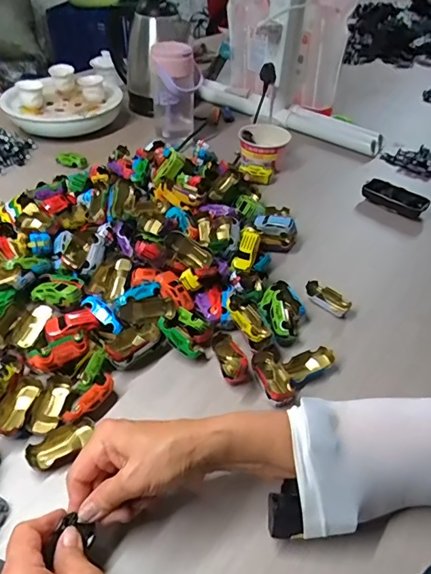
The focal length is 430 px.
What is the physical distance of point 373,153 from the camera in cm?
83.9

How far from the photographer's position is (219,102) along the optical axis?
1026 millimetres

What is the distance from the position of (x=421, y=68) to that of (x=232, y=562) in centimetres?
110.3

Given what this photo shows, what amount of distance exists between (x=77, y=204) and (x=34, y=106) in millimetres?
388

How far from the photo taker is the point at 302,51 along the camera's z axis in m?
0.904

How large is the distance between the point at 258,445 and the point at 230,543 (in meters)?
0.093

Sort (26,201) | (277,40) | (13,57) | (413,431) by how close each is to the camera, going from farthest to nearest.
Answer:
(13,57) → (277,40) → (26,201) → (413,431)

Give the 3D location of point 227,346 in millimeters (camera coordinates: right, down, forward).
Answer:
(14, 69, 509)

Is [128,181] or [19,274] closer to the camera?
[19,274]

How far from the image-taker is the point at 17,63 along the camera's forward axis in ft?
7.038

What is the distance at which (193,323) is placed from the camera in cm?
50.9

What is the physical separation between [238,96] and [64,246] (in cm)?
62.9

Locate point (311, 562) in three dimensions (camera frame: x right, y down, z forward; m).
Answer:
(0.078, 0.225, 0.351)

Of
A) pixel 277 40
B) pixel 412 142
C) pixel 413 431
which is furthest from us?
pixel 412 142

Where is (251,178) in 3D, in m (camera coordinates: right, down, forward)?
(0.065, -0.199, 0.798)

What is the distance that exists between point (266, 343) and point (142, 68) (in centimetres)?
76.8

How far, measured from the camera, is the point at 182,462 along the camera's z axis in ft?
1.097

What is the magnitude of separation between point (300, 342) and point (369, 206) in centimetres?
32.3

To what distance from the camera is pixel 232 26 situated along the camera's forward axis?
1.012m

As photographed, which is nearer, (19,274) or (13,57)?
(19,274)

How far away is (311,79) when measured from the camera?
3.175ft

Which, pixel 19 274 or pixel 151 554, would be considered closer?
pixel 151 554

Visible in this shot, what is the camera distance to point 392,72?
1048mm
